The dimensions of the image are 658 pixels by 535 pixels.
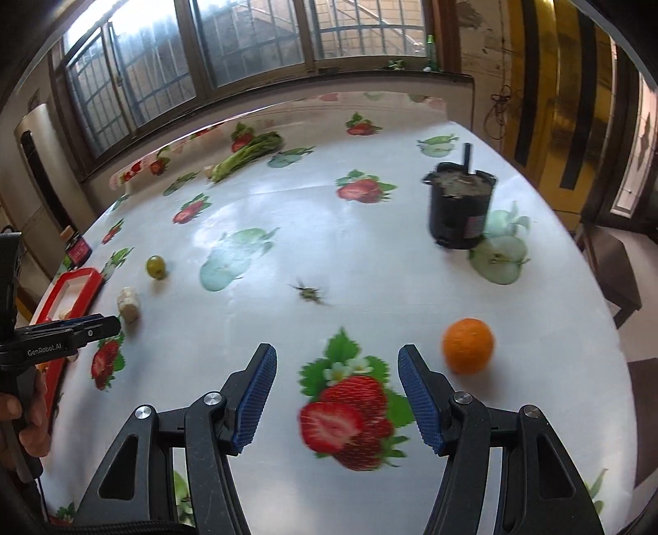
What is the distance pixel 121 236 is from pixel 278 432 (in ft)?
1.594

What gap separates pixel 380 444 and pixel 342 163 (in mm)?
361

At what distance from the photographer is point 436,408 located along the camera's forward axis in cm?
7.1

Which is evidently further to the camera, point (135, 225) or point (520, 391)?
point (135, 225)

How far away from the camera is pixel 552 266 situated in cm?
15.8

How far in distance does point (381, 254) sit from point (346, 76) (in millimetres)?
1131

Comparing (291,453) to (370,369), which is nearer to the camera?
(291,453)

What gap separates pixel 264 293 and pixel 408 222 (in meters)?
0.157

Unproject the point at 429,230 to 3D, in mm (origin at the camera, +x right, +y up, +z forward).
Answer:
(91, 51, 230)

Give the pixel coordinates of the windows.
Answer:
(255,61)

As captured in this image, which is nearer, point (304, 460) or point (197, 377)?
point (304, 460)

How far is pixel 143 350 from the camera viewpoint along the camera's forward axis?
0.611ft

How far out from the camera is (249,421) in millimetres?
75

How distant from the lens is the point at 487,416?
0.204 ft

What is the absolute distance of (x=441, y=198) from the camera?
0.617ft

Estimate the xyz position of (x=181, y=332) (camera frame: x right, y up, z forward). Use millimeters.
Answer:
(-140, -44, 195)

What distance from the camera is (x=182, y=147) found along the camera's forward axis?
0.485m

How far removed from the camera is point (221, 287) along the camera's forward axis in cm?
22.3
